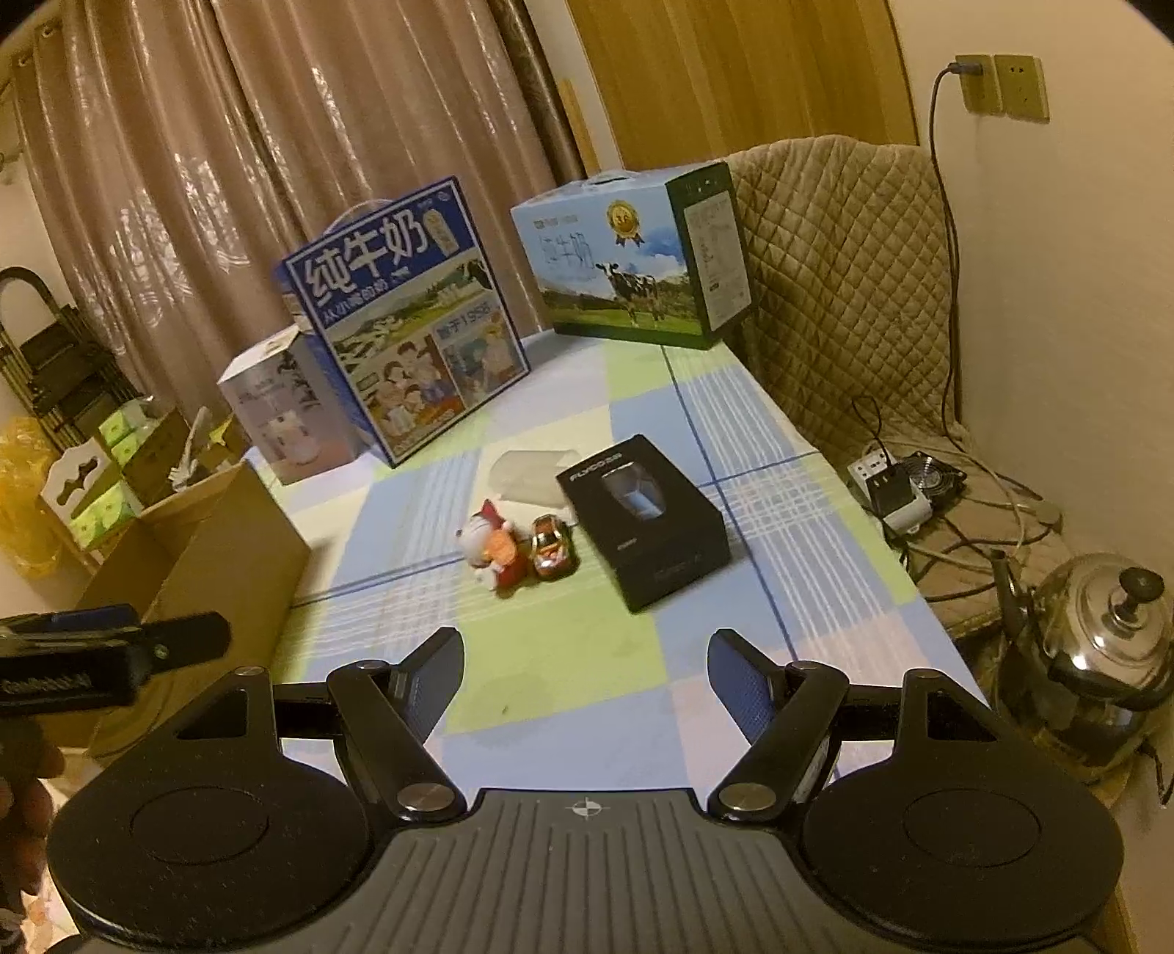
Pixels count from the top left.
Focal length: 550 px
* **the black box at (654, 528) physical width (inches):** 3.1
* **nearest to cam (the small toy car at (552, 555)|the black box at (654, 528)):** black box
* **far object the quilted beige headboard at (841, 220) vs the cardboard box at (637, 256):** quilted beige headboard
